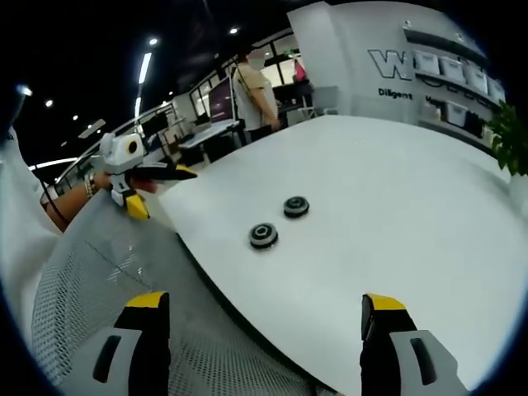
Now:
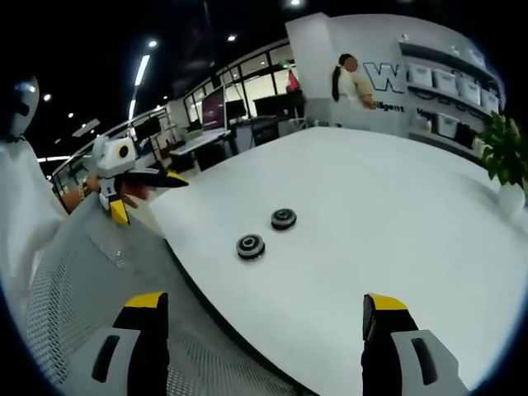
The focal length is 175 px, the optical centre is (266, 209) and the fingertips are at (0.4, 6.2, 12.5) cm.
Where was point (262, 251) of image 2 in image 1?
[275, 240]
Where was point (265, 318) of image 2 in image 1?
[278, 308]
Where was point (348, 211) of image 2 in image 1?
[360, 198]
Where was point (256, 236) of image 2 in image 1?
[268, 225]
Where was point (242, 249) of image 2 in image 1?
[254, 238]
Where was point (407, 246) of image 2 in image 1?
[417, 235]
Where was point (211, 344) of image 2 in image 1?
[224, 337]
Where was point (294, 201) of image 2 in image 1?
[305, 189]
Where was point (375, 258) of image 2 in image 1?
[386, 248]
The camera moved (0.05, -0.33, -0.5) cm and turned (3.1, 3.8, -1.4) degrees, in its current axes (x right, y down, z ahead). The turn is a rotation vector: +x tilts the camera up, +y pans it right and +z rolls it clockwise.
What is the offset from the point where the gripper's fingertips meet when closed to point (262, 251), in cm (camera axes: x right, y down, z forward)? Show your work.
Same point in image 1: (275, 240)
Lens distortion: small
Without the rotation = (275, 240) rotated by (-3.1, -3.8, 1.4) degrees = (263, 250)
Shift in x = 263 - 262 = 1 px, too small to triangulate
Estimated depth ≈ 25.1 cm
Right of the camera ≈ -0.5 cm
Down from the camera ≈ 6.2 cm
Offset = (right, down, depth) - fingertips = (-0.5, 6.2, 25.1) - (0.4, 6.2, 12.5) = (-0.9, 0.0, 12.6) cm
Between the fingers? no
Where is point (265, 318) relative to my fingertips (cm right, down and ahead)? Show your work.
Same point in image 1: (278, 308)
Lens distortion: too large to triangulate
Estimated depth ≈ 17.5 cm
Right of the camera ≈ -0.1 cm
Down from the camera ≈ 12.6 cm
Offset = (right, down, depth) - fingertips = (-0.1, 12.6, 17.5) - (0.4, 6.2, 12.5) = (-0.5, 6.4, 5.0) cm
Between the fingers? no
